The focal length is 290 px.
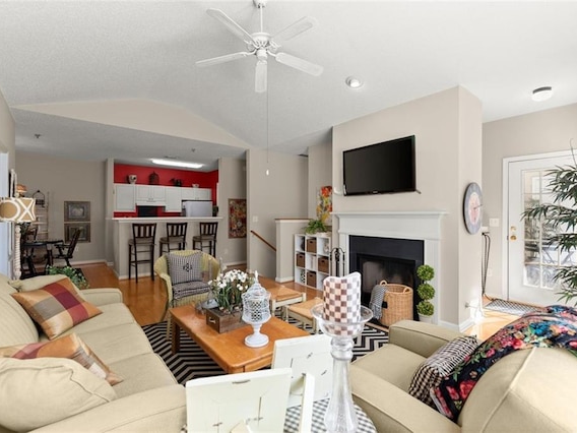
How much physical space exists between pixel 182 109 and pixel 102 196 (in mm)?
3994

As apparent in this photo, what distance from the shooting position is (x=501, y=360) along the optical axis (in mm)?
865

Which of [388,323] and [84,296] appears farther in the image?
[388,323]

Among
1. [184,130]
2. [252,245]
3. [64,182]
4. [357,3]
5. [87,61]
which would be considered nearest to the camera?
[357,3]

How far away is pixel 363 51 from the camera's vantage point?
2.74 m

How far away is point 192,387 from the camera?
0.82 m

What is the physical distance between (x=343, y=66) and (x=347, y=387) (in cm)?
297

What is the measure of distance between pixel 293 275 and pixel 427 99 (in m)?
3.59

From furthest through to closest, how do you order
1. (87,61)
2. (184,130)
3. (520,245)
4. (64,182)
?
(64,182)
(184,130)
(520,245)
(87,61)

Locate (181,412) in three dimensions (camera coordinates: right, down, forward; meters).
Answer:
(-0.35, 0.64, 0.97)

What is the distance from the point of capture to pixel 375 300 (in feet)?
10.7

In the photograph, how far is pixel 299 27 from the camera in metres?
1.92

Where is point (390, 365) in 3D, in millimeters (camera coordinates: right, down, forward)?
(537, 777, 1516)

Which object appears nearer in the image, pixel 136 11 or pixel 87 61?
pixel 136 11

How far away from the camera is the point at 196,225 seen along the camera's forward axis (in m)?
6.35

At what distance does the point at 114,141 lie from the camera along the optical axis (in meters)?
5.04

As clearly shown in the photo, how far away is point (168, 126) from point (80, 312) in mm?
3140

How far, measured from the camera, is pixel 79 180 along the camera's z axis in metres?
6.99

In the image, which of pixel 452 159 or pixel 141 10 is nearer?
pixel 141 10

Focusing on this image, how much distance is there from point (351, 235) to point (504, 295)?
2.24 metres

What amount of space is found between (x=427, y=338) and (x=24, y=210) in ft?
9.95

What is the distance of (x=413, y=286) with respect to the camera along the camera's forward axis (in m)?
3.39

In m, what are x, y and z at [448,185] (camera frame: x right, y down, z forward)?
(1.71, -0.33, 3.06)
